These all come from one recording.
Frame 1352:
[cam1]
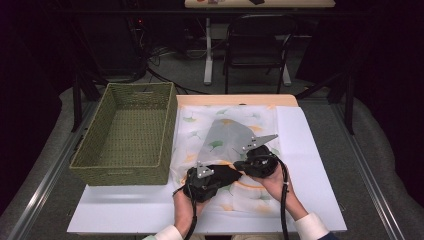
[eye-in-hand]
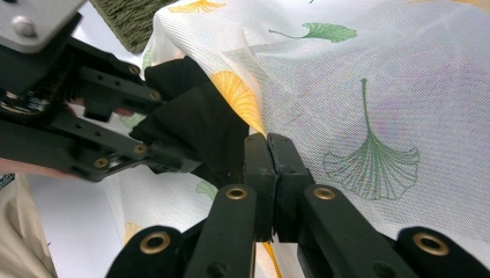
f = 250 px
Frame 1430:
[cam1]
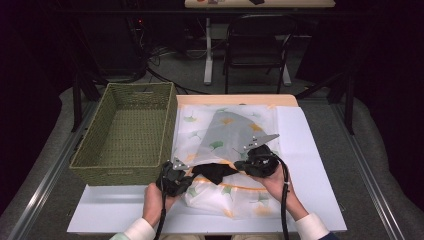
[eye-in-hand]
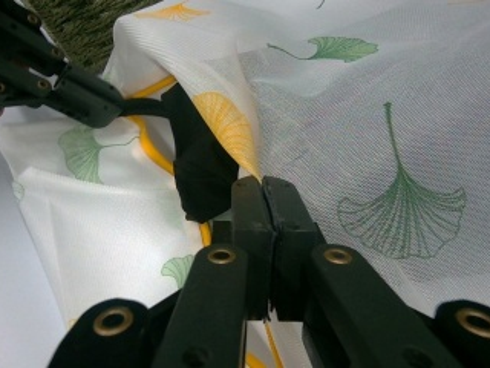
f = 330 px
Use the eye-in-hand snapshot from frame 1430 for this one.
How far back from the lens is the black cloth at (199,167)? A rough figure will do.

The camera depth at the black cloth at (199,167) is 17 centimetres.

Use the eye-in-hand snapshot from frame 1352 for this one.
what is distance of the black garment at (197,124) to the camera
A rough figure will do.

Judging by eye, the black garment at (197,124) is 16 centimetres from the camera.

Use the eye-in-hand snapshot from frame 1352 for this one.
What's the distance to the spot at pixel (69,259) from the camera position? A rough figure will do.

The distance between the camera and the spot at pixel (69,259) comes out to 19 centimetres.

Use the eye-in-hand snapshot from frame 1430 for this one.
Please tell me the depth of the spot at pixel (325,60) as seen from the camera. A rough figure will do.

The z-distance from the camera to the spot at pixel (325,60) is 25 centimetres.

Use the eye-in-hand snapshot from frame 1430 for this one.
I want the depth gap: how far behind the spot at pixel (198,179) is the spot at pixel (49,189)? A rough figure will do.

The spot at pixel (49,189) is more remote from the camera than the spot at pixel (198,179) by 5 centimetres.

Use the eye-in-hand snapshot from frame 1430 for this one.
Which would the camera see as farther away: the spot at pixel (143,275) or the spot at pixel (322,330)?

In terms of distance to the camera, between the spot at pixel (143,275) and the spot at pixel (322,330) the larger belongs to the spot at pixel (143,275).

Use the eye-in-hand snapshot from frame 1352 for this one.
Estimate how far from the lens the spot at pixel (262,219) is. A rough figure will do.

The range from the camera to the spot at pixel (262,219) is 8 centimetres.

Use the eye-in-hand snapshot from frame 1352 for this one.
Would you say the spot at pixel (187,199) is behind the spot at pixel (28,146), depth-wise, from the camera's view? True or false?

True.

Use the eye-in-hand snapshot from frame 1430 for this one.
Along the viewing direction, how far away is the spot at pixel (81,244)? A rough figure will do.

The camera depth at the spot at pixel (81,244) is 21 centimetres.

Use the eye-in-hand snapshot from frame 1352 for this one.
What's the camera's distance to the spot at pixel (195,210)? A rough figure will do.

Judging by eye, the spot at pixel (195,210) is 20 centimetres from the camera.

